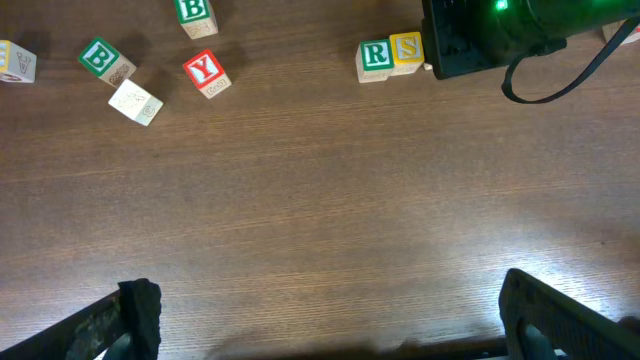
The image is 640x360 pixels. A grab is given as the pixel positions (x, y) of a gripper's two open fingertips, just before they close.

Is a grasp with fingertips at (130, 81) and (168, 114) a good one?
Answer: Yes

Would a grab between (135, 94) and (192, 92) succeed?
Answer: No

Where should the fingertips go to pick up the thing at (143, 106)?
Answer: [[125, 136], [162, 77]]

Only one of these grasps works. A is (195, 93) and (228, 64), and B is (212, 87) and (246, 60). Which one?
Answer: A

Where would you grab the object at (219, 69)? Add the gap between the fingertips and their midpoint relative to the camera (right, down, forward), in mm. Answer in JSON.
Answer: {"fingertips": [[190, 91], [233, 64]], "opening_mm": 51, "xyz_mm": [-112, -105, 331]}

